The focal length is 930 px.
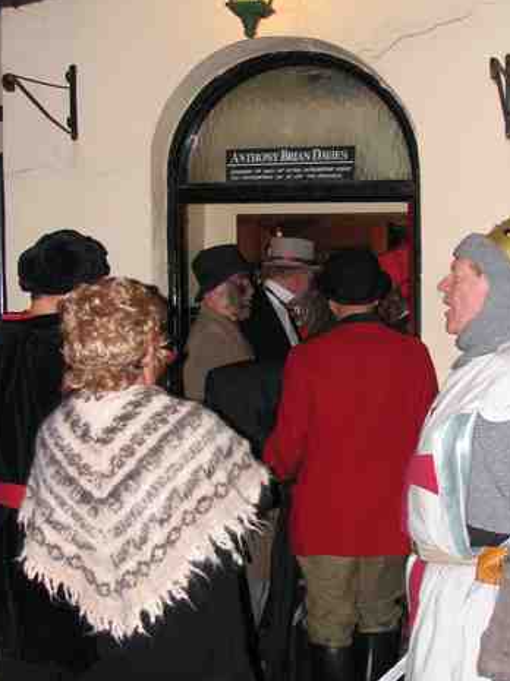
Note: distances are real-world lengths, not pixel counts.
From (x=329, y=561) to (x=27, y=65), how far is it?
2.97 metres

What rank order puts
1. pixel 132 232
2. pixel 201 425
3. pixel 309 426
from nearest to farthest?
pixel 201 425 → pixel 309 426 → pixel 132 232

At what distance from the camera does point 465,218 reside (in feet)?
13.8

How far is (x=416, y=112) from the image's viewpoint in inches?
168

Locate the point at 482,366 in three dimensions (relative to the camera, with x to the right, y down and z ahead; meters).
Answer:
(0.69, 0.08, 2.78)

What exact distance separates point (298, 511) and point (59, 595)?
1.42 meters

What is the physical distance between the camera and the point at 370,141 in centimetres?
472

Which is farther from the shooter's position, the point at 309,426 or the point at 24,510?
the point at 309,426

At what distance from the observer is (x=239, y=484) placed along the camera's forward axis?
2558 millimetres

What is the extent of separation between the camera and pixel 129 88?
473cm

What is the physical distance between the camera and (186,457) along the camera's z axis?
8.15ft

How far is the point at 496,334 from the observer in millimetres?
2838

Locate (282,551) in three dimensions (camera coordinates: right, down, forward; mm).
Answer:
(124, 954, 4192)

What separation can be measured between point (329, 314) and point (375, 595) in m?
1.76

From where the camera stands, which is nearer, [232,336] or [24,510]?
[24,510]

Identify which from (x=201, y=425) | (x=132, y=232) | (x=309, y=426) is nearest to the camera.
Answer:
(x=201, y=425)

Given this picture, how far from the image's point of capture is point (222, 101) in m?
4.99

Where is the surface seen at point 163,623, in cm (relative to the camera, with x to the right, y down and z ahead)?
(-25, 77, 255)

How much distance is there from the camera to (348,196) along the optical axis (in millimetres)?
4708

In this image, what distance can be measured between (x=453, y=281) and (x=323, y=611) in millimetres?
1671

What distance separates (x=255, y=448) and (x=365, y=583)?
74cm

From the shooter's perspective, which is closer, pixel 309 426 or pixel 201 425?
pixel 201 425

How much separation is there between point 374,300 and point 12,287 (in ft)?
6.81
